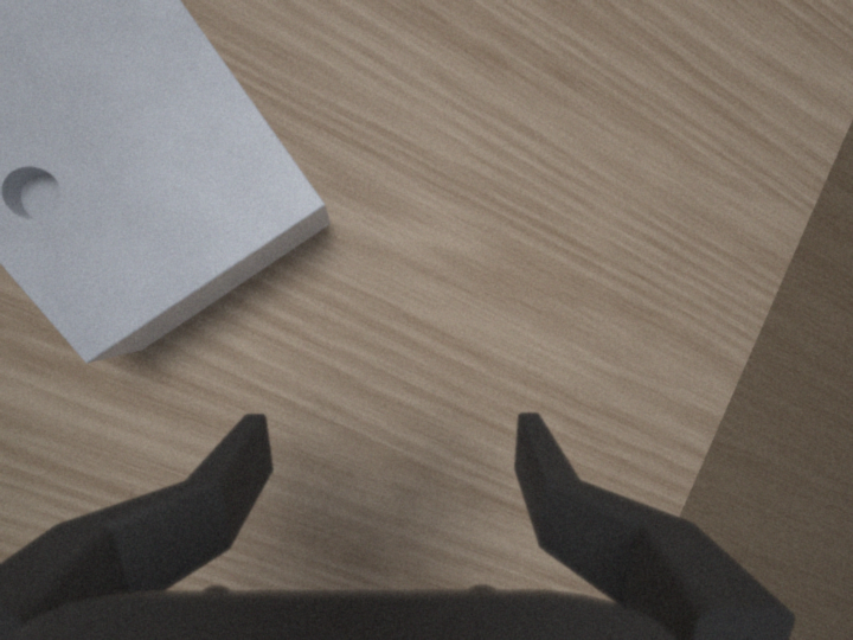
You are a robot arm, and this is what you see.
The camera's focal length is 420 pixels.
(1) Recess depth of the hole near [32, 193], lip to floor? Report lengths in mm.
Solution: Approximately 10 mm.
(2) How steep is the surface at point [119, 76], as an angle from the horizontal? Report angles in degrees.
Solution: Approximately 0 degrees.
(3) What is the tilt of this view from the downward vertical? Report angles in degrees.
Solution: Approximately 11 degrees.
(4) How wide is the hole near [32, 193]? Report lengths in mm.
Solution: Approximately 22 mm.
